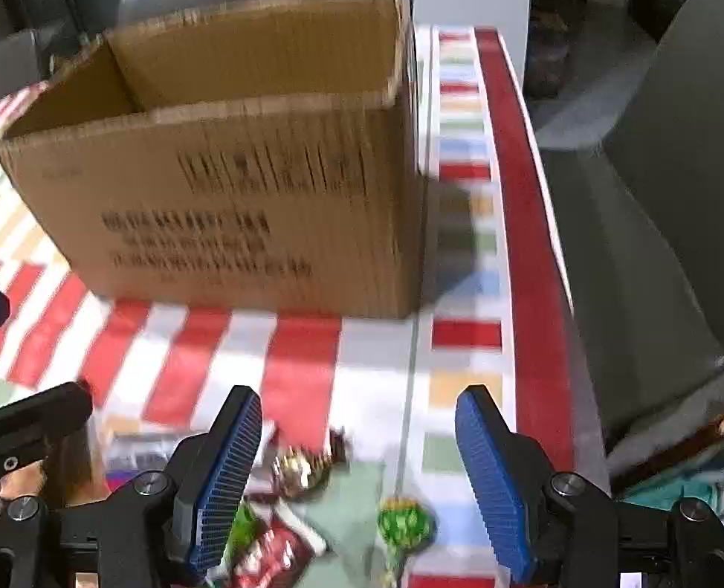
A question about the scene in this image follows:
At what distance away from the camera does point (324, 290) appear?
25.1 centimetres

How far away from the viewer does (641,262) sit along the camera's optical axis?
0.573 m

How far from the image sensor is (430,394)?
0.796 feet

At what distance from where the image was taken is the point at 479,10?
44.77 inches

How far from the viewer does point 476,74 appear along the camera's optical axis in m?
0.447

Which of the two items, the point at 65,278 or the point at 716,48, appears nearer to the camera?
the point at 65,278

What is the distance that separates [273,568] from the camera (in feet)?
0.585

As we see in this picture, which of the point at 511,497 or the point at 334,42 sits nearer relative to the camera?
the point at 511,497

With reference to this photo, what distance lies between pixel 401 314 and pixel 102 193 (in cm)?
17.8

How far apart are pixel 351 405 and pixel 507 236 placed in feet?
0.513

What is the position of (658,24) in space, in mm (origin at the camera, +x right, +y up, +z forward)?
(1877, 1665, 2058)

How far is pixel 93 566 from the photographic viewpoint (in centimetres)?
6.4

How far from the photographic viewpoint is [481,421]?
10.1 cm

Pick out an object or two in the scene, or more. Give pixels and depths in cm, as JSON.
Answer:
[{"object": "gold-wrapped sweet", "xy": [303, 473], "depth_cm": 21.0}, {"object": "red packet", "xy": [270, 570], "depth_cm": 17.8}, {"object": "green lollipop", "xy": [403, 533], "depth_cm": 18.1}]

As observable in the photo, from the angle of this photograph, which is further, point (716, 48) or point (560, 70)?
point (560, 70)

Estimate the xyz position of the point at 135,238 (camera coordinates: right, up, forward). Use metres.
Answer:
(-0.128, 0.030, 0.235)

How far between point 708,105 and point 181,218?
24.52 inches

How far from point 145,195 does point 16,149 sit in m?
0.085
